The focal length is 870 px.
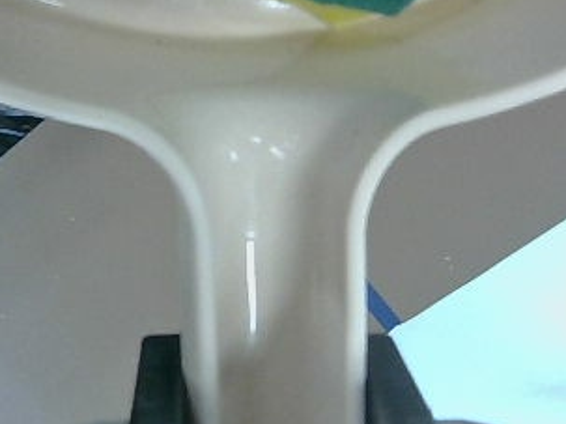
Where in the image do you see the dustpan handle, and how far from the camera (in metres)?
(269, 251), 0.143 metres

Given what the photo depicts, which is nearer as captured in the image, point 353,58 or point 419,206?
point 353,58

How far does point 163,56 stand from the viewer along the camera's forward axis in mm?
171

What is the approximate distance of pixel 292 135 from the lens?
14.7 centimetres

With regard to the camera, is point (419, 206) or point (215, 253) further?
point (419, 206)

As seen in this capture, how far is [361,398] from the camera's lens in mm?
137

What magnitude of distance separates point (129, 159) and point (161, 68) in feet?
0.739

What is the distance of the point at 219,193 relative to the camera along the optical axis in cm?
14.1

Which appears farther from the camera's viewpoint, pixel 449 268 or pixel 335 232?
pixel 449 268

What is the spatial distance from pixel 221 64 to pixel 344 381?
0.066 metres

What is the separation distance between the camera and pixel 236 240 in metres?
0.141

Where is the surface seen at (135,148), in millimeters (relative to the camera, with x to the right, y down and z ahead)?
(-65, -28, 382)

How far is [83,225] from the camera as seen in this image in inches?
15.63

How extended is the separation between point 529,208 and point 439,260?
53mm

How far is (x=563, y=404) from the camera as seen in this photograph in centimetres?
173.8

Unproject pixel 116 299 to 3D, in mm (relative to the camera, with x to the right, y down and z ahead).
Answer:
(-81, 43, 424)

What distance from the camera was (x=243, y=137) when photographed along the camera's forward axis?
0.478 ft

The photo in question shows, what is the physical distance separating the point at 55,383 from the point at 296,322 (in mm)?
332
